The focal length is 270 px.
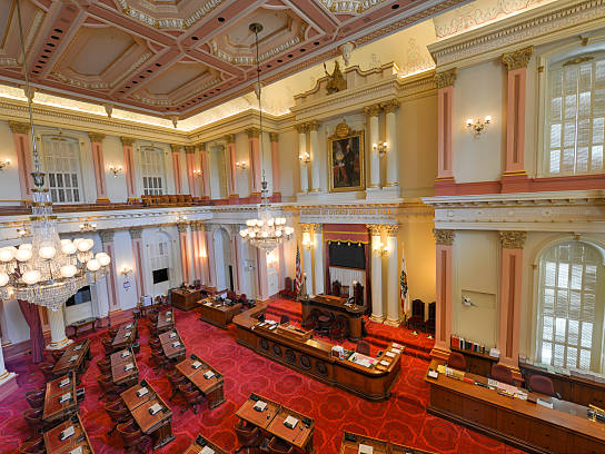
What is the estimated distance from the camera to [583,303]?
6.46 meters

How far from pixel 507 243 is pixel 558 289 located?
5.21 feet

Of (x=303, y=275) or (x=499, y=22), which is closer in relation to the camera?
(x=499, y=22)

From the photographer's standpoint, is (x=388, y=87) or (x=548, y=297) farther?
(x=388, y=87)

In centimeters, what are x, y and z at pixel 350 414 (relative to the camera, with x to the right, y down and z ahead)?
(107, 423, 614)

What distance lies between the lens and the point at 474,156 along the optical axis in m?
7.06

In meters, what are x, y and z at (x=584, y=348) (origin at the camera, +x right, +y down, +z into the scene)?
(6.53, 2.83, 6.50)

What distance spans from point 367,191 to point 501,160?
13.4ft

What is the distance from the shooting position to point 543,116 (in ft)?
20.8

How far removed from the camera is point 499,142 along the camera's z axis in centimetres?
677

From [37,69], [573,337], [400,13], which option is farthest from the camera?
[573,337]

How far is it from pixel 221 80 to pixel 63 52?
3115 millimetres

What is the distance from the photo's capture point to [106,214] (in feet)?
34.1

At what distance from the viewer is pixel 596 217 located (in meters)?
5.76

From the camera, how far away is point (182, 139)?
14.2 metres

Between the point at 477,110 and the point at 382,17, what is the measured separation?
3.95m

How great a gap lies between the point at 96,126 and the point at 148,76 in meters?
7.14

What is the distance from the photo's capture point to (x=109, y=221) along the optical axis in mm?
10520

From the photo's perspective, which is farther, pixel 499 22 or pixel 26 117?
pixel 26 117

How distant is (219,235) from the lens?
14.4m

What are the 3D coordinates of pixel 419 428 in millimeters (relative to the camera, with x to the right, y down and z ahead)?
(2427, 4208, 5722)

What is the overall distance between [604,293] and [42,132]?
17770mm

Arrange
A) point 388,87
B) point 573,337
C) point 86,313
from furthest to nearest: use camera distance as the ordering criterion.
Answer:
1. point 86,313
2. point 388,87
3. point 573,337
